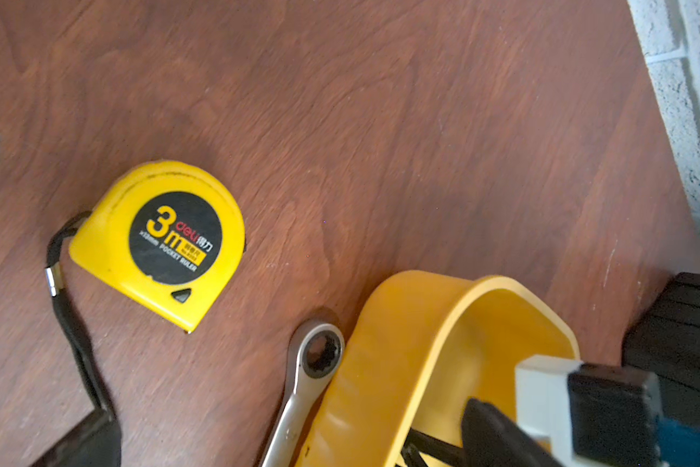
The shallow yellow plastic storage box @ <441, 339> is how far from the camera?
Approximately 16.8 cm
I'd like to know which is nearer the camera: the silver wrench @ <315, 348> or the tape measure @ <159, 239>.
The tape measure
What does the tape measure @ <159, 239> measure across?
Approximately 5.6 cm
